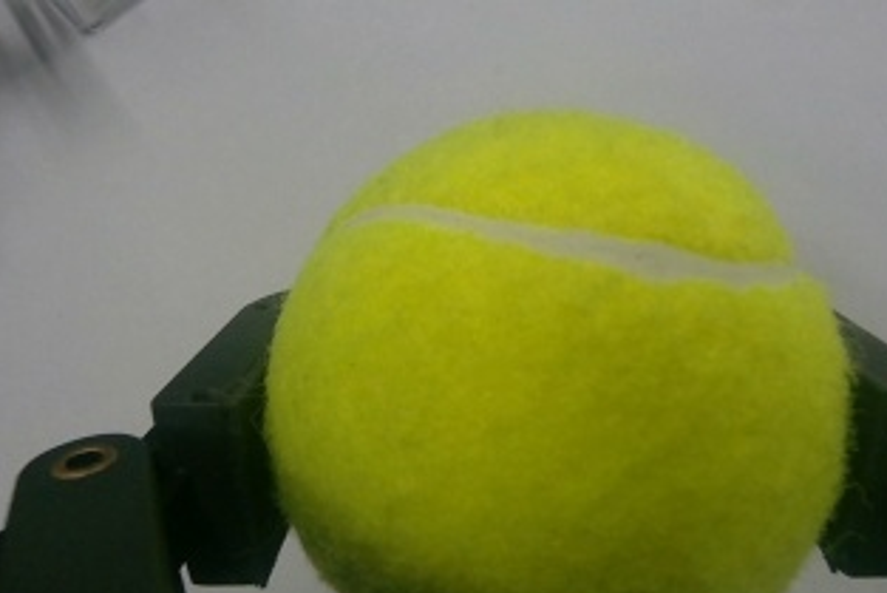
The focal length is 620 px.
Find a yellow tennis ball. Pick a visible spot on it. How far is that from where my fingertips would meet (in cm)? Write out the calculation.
Where the fingertips would meet: at (532, 376), depth ≈ 11.2 cm
Yellow tennis ball: at (551, 395), depth ≈ 5.7 cm
Forward = object depth − fingertip depth = 5.7 − 11.2 = -5.5 cm
Right of the fingertips ≈ -0.3 cm
Down from the fingertips ≈ -0.1 cm
Straight-line distance = √(forward² + right² + down²) = √((-5.5)² + (-0.3)² + (-0.1)²) = 5.5 cm
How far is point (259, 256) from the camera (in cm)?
21.2
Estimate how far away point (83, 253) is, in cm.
23.5
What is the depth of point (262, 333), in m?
0.088
